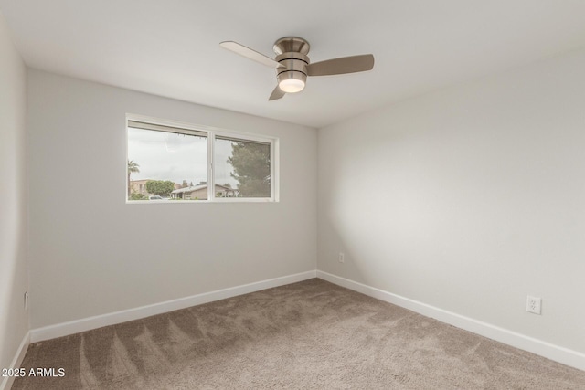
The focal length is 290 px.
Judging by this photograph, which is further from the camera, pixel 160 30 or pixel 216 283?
pixel 216 283

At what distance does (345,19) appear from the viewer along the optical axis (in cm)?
168

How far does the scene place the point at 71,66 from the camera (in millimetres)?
2266

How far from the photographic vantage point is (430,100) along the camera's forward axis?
285cm

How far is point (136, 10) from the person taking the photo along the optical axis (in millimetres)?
1607

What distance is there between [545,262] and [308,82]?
2.34 meters

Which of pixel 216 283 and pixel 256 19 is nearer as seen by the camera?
pixel 256 19

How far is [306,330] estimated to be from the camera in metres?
2.56

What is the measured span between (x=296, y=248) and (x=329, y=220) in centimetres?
60

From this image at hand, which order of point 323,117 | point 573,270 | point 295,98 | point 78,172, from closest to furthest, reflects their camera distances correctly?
point 573,270, point 78,172, point 295,98, point 323,117

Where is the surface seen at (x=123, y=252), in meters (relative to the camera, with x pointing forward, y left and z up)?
(2.72, 1.59, -0.54)

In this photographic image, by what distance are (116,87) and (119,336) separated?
2212mm

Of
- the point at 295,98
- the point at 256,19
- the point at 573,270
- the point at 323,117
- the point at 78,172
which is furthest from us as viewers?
the point at 323,117

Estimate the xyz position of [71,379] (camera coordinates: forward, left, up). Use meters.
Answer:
(1.87, 1.43, -1.20)

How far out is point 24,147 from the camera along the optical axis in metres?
2.22

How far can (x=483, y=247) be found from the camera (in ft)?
8.09

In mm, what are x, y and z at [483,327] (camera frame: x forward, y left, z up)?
(2449, -1615, -1123)

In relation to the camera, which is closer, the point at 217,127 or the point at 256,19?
the point at 256,19

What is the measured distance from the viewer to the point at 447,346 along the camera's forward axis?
2.27m

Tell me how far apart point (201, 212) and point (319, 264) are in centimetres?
191

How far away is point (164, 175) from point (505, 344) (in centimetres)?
343

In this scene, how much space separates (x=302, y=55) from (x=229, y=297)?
106 inches

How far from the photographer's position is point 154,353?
85.4 inches
